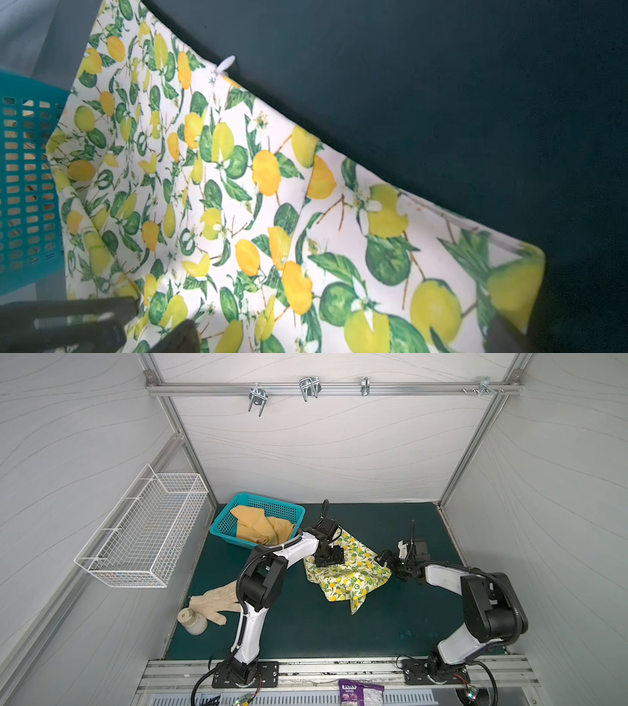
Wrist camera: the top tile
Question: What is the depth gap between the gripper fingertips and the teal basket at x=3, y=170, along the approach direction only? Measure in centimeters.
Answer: Something like 20.5 cm.

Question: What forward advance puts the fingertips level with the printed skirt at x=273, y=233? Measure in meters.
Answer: About 0.062 m.

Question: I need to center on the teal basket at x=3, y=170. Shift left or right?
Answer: Left.

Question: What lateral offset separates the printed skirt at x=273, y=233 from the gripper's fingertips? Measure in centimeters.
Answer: It's 3.4 cm to the left.

